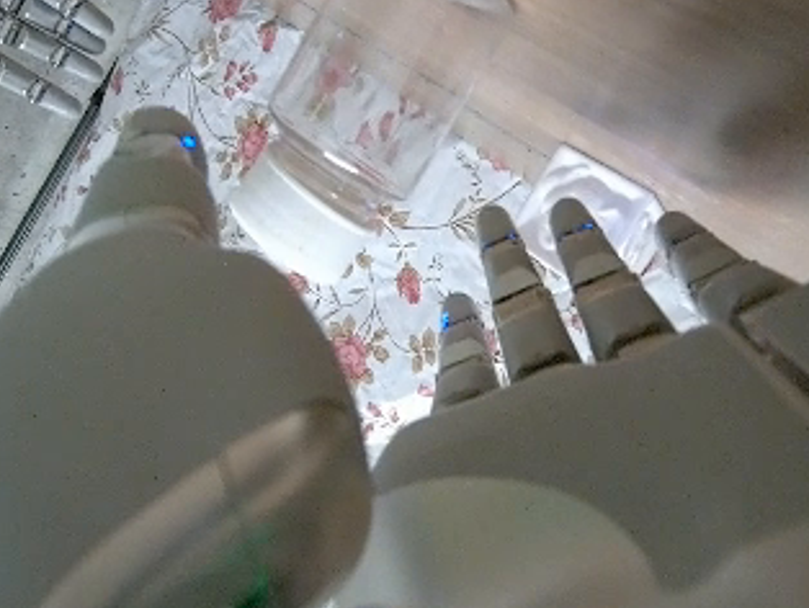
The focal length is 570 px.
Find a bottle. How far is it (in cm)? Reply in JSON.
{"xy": [410, 27], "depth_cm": 14.5}
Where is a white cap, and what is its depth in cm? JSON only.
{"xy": [295, 225], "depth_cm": 14.5}
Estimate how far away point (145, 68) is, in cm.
88.0
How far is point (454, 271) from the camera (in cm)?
68.5
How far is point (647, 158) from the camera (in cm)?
21.0
